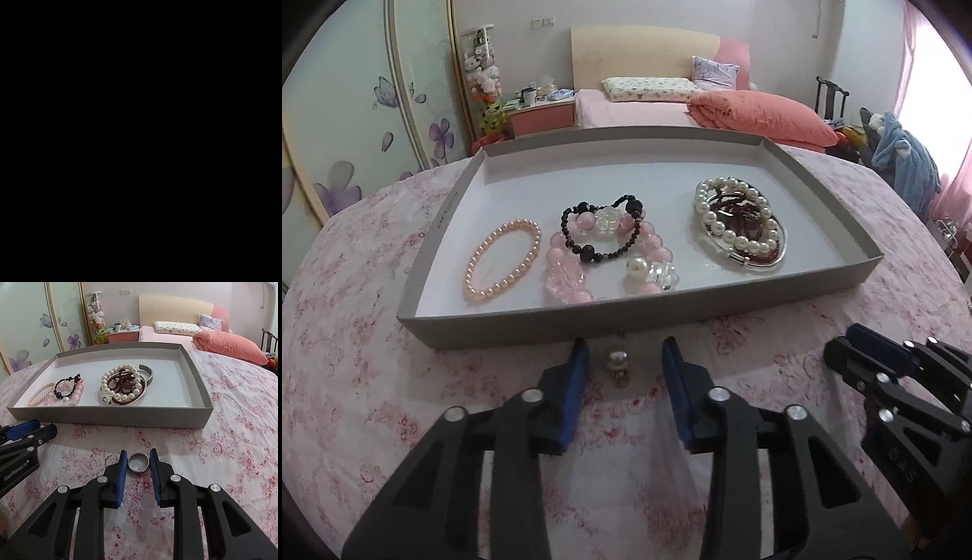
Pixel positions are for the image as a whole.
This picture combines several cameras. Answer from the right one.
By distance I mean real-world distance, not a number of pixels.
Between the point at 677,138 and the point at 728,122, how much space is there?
943 millimetres

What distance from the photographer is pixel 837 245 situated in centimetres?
18.0

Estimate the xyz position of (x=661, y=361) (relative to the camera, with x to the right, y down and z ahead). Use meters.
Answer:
(0.017, 0.040, 0.127)

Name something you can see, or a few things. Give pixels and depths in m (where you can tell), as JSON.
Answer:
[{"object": "grey jewelry tray", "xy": [583, 322], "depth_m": 0.116}, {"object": "peach pearl bracelet", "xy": [502, 260]}, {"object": "pearl earring", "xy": [617, 361], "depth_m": 0.118}]

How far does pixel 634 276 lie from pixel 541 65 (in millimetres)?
2152

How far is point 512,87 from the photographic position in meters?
1.483

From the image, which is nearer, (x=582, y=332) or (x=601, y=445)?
(x=601, y=445)

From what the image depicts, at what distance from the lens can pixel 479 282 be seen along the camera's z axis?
0.153 m

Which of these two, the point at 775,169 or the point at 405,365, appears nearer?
the point at 405,365

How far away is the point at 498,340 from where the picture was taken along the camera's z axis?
0.395 ft

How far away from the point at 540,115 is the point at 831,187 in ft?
5.880

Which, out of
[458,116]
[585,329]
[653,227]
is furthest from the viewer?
[458,116]

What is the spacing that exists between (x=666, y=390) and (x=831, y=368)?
10.5cm

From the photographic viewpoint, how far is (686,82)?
151.2cm

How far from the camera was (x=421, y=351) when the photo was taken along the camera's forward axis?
12.2cm

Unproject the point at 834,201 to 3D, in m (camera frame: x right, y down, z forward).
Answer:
(0.191, -0.073, 0.179)

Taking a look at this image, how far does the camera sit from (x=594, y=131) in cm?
23.7

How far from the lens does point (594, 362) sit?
0.126m
